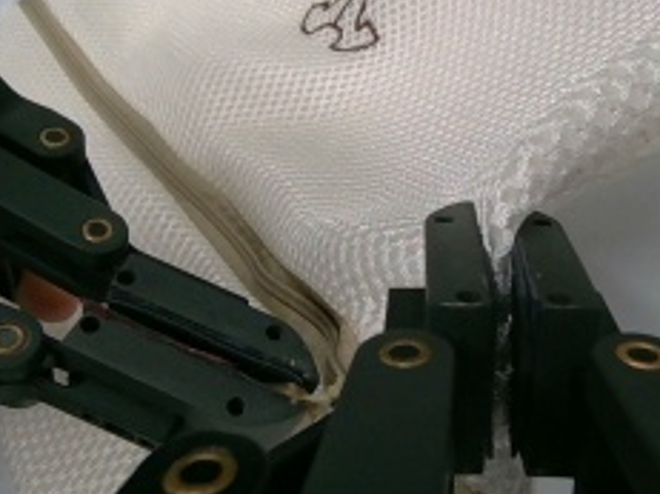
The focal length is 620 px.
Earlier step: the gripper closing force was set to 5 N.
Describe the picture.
Two dark robot grippers with brass-colored rings at their joints are holding a white mesh fabric item with a beige zipper.
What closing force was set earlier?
The gripper closing force was set to 5 N.
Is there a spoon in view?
No, there isn't.
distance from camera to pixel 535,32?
Approx. 18.9cm.
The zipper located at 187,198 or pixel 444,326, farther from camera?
The zipper located at 187,198.
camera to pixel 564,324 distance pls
Approx. 7.1cm.
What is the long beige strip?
A zipper.
